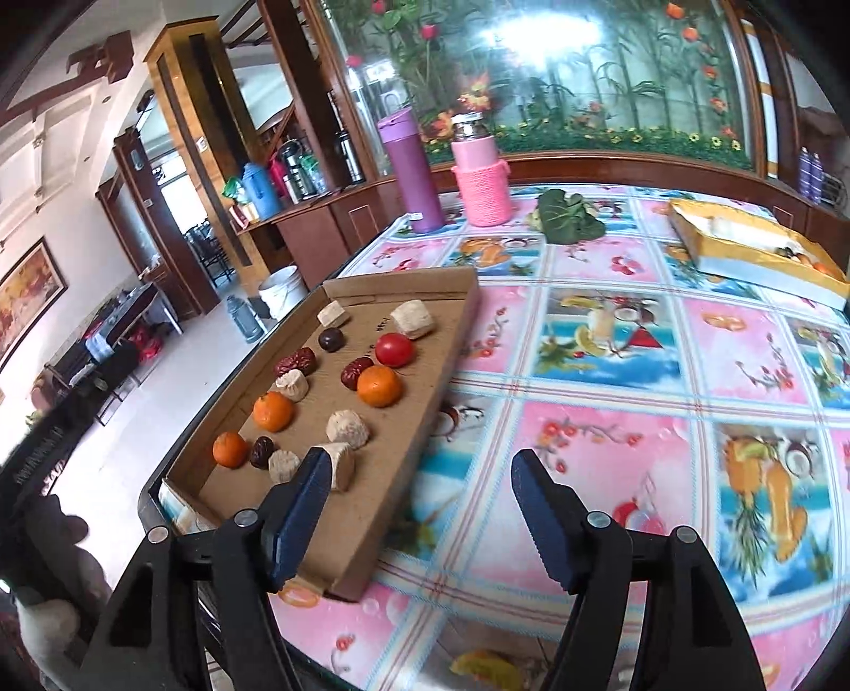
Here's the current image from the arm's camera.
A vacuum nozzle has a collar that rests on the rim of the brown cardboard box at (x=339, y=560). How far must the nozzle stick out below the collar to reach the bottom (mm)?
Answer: 33
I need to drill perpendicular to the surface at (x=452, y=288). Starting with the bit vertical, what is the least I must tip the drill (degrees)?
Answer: 88
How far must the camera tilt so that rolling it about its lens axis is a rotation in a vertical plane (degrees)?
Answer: 37
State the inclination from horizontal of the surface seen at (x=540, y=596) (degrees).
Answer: 0
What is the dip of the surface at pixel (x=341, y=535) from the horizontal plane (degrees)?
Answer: 0
